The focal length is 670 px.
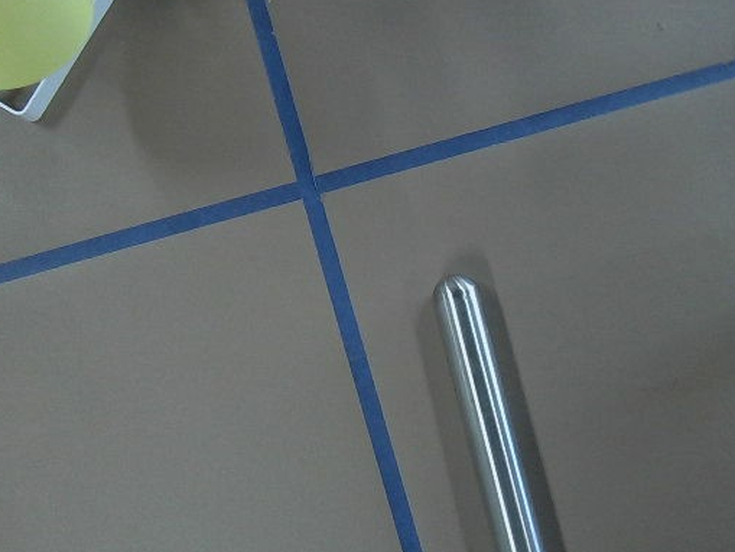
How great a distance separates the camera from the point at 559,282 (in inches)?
13.85

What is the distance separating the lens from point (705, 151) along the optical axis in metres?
0.353

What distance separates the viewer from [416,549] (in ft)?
1.140

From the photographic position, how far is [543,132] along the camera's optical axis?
1.166 ft

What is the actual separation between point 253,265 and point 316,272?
0.110ft

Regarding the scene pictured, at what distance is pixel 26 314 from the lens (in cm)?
35.6

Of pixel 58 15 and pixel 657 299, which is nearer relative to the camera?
pixel 58 15

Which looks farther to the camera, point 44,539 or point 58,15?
point 44,539

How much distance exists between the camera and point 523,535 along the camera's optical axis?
332mm

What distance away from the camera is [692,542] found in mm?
344

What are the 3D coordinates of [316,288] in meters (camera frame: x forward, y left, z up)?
(0.354, 0.026, -0.007)

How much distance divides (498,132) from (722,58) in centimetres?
12.8

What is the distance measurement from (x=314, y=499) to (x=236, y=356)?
8.5 centimetres

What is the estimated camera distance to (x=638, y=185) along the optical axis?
1.158ft

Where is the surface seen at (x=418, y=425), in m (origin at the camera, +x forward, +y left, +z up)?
(0.350, -0.027, -0.078)

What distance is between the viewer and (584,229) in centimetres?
35.3

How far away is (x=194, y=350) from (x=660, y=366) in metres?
0.246

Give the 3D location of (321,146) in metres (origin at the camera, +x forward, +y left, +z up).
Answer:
(0.357, 0.024, 0.068)

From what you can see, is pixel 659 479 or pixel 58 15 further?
pixel 659 479

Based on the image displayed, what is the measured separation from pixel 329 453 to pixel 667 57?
0.277 metres

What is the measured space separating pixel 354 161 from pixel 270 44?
0.076 metres
